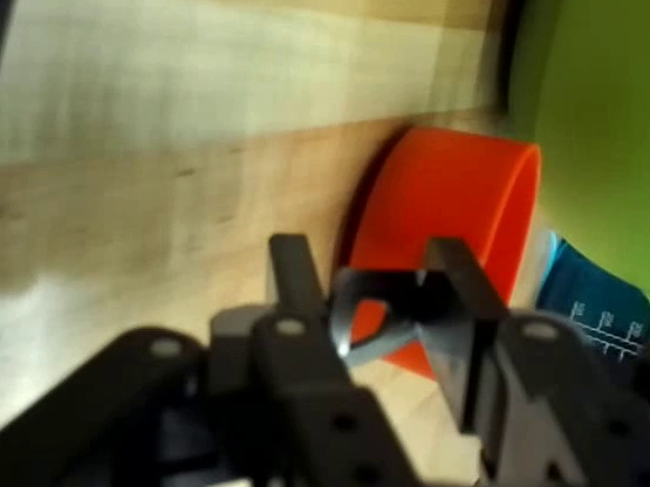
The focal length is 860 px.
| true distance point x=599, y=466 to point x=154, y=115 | 3.4 in. |
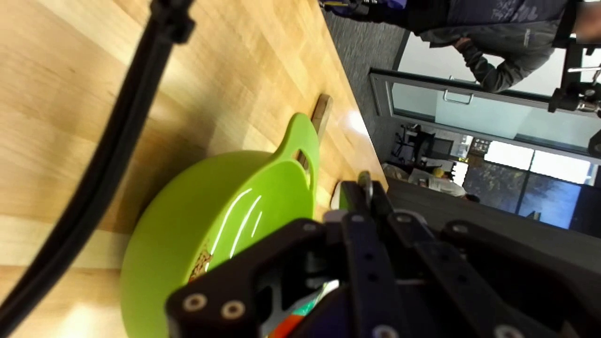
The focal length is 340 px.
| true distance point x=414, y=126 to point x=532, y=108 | 83.5 in. |
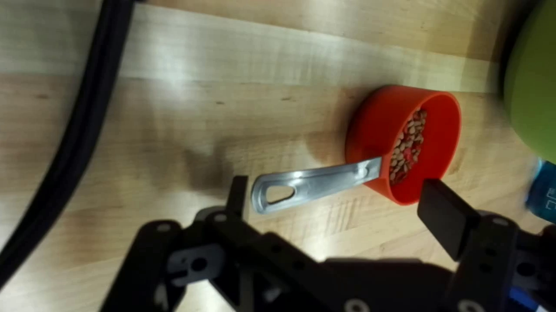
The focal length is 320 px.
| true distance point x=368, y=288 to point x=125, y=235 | 4.2 in. |
